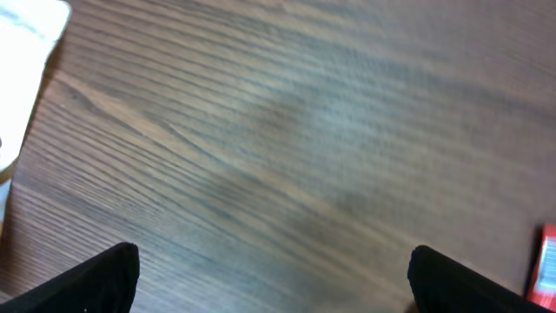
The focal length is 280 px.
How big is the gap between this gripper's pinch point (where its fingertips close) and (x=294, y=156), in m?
0.101

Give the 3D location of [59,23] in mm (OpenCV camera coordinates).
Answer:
(-141, -86, 182)

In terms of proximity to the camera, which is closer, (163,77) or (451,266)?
(451,266)

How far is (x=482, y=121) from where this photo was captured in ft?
0.613

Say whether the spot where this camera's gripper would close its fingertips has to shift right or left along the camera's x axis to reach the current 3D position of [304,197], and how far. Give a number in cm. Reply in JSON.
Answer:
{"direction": "right", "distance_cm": 2.0}

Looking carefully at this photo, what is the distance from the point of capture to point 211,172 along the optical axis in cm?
19.0

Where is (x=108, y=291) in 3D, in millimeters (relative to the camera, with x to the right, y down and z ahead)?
(-48, 39, 79)

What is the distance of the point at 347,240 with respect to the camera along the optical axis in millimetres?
193

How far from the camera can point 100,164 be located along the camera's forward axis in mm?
191

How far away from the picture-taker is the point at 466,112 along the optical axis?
187mm

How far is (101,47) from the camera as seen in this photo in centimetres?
18.6

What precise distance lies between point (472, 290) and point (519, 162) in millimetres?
173

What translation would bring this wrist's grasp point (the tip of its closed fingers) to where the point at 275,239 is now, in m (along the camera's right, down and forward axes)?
(0.000, 0.023, 0.098)

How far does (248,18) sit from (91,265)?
0.165 metres

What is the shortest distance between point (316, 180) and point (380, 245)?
6.3 centimetres

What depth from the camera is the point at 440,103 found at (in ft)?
0.612

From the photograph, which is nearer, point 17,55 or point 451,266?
point 451,266

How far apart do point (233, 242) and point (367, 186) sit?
0.324 feet

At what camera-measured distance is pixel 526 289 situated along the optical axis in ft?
0.636

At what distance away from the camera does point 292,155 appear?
189mm

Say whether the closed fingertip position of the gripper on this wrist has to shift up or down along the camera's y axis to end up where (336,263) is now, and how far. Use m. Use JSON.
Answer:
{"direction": "down", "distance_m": 0.040}

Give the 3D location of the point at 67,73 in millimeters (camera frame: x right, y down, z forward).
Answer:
(-139, -55, 187)

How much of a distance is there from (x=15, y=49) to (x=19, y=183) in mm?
87

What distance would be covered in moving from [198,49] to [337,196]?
0.442 feet

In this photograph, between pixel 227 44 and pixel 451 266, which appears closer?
pixel 451 266
